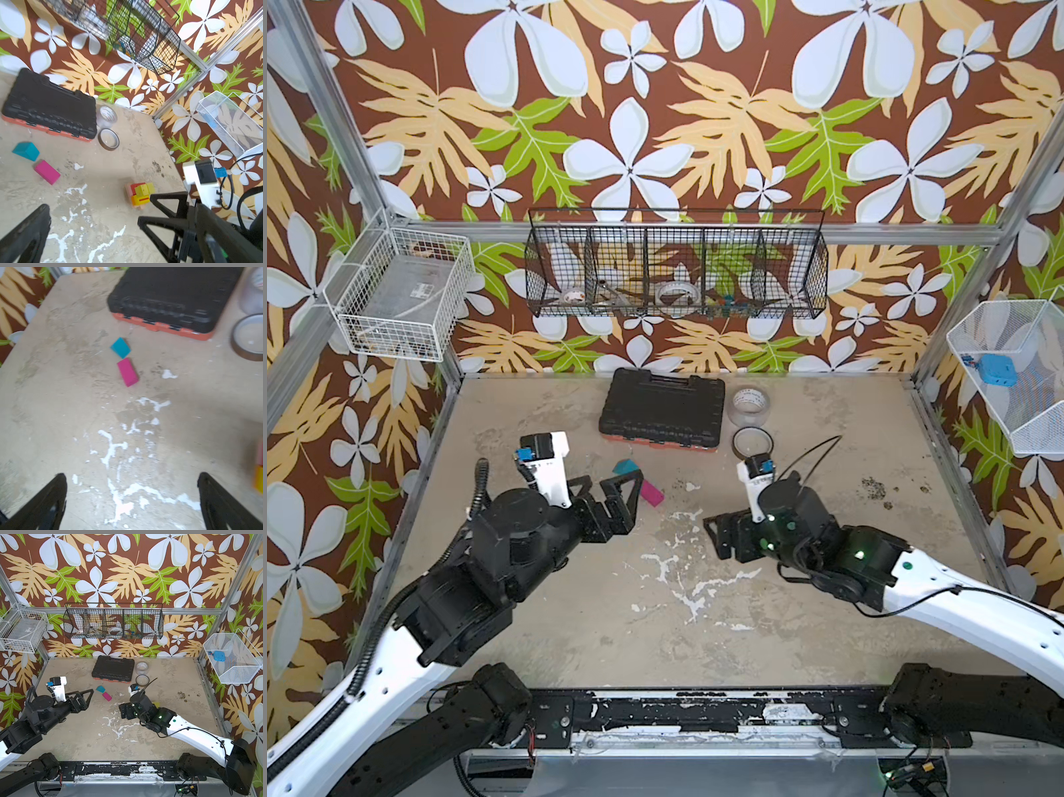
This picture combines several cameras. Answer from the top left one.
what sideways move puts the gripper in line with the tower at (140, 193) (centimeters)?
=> 6.1 cm right
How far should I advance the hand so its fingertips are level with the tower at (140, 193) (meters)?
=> about 0.268 m
